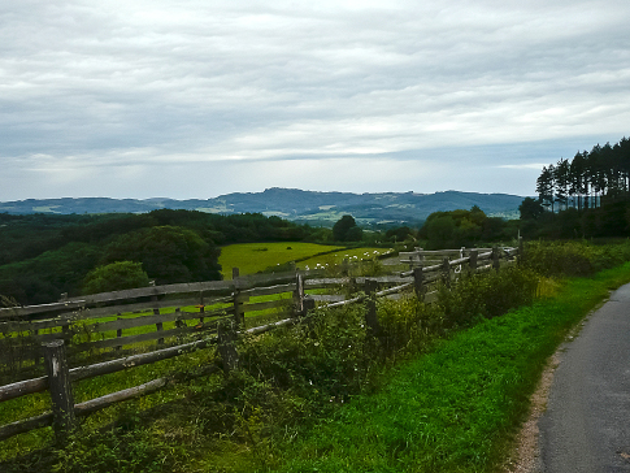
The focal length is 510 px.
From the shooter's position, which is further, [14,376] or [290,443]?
[14,376]

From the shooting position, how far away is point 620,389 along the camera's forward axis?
7392 millimetres

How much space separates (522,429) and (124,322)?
26.8 feet

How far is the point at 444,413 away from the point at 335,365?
1.68m

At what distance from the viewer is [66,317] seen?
34.1ft

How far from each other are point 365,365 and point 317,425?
2125 millimetres

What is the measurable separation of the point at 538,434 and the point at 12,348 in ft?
29.3

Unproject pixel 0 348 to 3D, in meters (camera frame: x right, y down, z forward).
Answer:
(-5.80, 2.07, 9.43)

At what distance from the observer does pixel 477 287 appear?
42.2 feet

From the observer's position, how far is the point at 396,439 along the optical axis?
18.8 feet

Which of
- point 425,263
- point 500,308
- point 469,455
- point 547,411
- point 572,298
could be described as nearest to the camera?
point 469,455

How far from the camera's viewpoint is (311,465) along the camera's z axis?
16.7 feet

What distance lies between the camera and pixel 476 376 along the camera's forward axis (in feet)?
26.0

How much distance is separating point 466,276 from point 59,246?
2287 inches

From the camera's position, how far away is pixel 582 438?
574 centimetres

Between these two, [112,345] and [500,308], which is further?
[500,308]

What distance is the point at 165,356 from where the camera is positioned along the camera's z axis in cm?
555

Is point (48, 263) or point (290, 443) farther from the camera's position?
point (48, 263)

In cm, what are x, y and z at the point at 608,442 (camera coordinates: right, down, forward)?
(312, 219, 559)

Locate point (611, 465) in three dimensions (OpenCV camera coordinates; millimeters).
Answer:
(2844, 2199, 5050)

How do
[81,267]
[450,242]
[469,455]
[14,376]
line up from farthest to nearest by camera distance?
1. [450,242]
2. [81,267]
3. [14,376]
4. [469,455]

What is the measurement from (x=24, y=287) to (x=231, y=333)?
40.8 m

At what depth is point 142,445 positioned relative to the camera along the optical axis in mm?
4905
